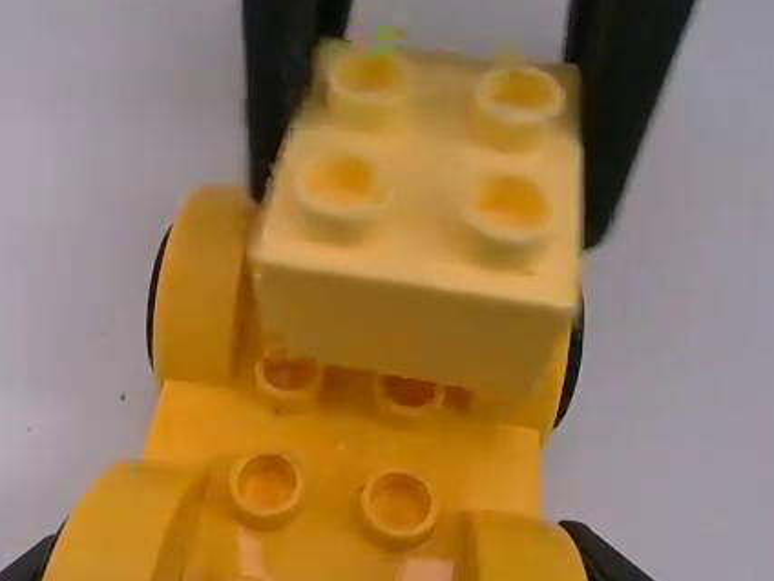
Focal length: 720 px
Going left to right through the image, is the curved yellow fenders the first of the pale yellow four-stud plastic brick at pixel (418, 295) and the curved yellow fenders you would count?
yes

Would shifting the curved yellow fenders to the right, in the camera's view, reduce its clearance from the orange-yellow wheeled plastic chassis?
yes

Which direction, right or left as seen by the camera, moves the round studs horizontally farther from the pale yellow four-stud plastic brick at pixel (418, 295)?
left

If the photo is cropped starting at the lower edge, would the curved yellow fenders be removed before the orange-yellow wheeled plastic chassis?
no

